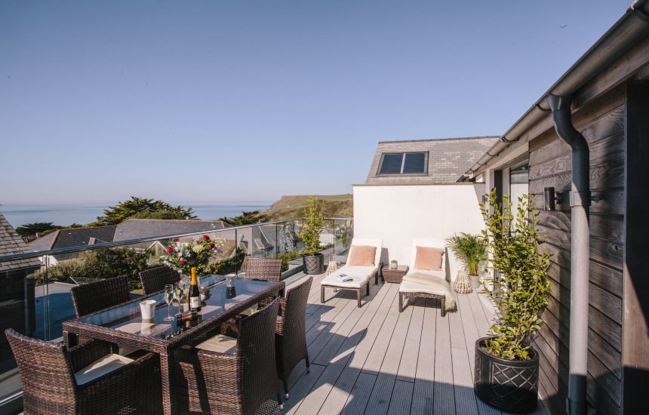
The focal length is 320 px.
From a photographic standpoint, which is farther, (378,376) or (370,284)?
(370,284)

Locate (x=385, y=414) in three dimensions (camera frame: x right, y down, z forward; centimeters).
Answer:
(47, 162, 249)

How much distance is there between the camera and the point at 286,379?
2.67 meters

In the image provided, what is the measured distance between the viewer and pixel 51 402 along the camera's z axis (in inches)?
67.7

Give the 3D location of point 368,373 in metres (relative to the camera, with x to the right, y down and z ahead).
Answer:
(0.43, 1.61, 3.08)

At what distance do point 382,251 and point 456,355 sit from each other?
13.1 feet

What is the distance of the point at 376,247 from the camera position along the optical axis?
6.61 m

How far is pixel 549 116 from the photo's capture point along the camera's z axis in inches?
91.4

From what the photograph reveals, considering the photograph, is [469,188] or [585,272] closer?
[585,272]

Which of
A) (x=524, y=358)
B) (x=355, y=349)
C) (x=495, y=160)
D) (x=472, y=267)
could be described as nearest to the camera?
(x=524, y=358)

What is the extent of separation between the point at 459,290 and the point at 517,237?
3618mm

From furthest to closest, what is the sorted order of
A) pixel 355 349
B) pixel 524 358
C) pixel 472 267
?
pixel 472 267 > pixel 355 349 > pixel 524 358

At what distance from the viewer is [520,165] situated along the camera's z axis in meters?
4.59

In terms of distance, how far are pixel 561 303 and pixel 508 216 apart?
300 centimetres

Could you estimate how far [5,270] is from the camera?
2607mm

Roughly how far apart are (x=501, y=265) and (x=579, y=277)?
0.75 meters

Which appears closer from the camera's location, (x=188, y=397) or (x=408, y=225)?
(x=188, y=397)

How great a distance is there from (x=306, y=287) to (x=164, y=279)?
6.00ft

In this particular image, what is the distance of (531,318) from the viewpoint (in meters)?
2.50

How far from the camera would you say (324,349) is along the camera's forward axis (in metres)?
3.61

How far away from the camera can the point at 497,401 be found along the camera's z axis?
2.55 meters

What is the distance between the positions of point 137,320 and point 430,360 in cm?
280

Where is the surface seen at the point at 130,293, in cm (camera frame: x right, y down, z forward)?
(-206, 91, 338)
